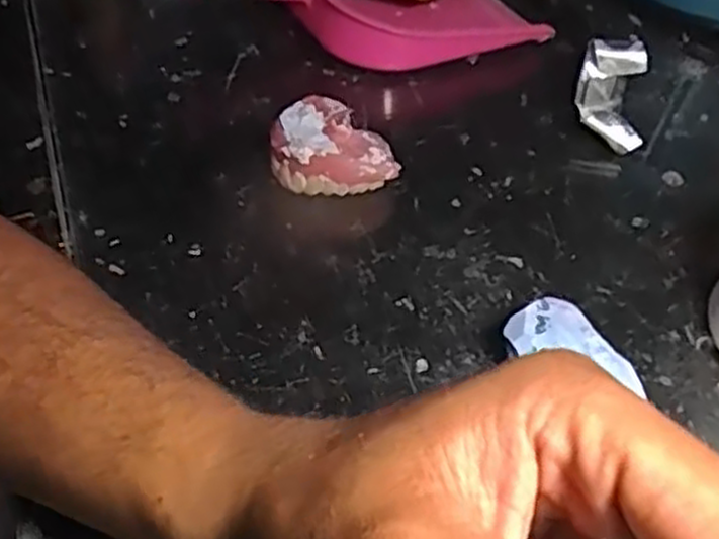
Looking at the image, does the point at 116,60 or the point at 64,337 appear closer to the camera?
the point at 64,337

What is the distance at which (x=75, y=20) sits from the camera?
47.3 cm

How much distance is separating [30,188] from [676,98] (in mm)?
354

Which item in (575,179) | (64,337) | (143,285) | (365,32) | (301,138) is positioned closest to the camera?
(64,337)

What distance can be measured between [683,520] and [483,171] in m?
0.298

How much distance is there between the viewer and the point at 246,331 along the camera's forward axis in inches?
13.00

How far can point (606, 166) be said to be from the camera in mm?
428

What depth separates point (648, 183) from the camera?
1.375ft

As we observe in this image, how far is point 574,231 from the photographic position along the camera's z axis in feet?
1.283

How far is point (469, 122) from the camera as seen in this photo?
1.438 ft

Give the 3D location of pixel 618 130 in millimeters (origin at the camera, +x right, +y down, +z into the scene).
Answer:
(131, -70, 425)

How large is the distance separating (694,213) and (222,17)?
0.289 metres

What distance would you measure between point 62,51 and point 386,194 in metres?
0.209

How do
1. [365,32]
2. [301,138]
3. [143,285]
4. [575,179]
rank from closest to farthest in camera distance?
[143,285] → [301,138] → [575,179] → [365,32]

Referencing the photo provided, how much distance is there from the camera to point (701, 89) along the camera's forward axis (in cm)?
48.4

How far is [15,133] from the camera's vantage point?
1.331 ft

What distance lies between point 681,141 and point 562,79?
7.3cm

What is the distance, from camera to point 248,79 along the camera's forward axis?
1.474 feet

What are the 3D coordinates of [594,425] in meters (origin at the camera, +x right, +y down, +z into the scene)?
(0.041, 0.027, 0.143)

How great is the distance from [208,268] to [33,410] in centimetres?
14.7

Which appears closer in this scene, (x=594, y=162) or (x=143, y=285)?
(x=143, y=285)

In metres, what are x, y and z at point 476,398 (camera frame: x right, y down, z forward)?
(0.022, 0.025, 0.155)

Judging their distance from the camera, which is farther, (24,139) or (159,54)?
(159,54)
